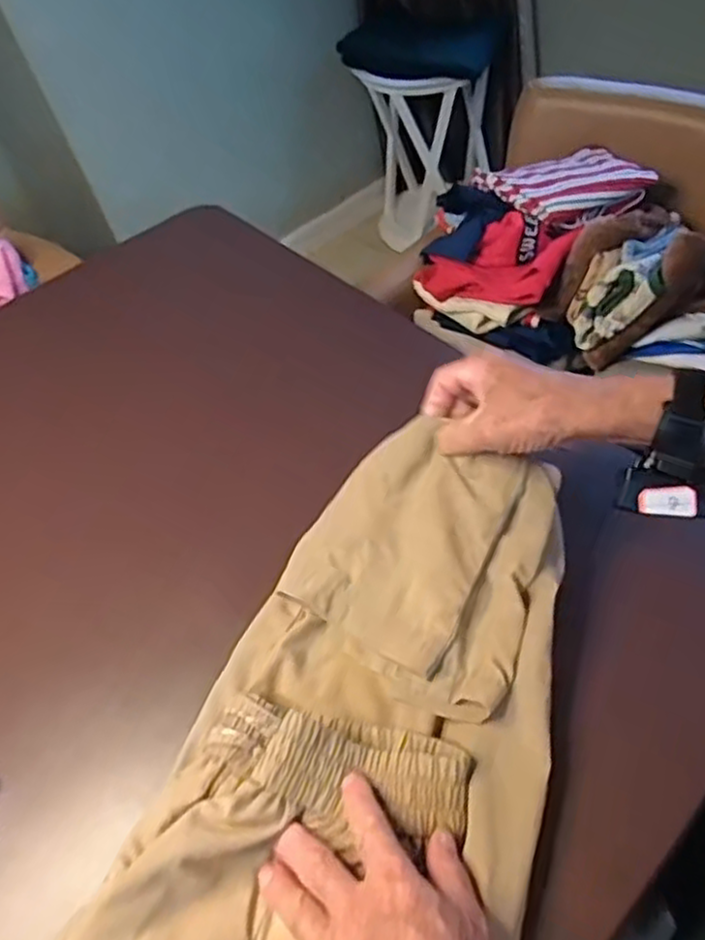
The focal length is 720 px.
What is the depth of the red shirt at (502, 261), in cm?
107.9
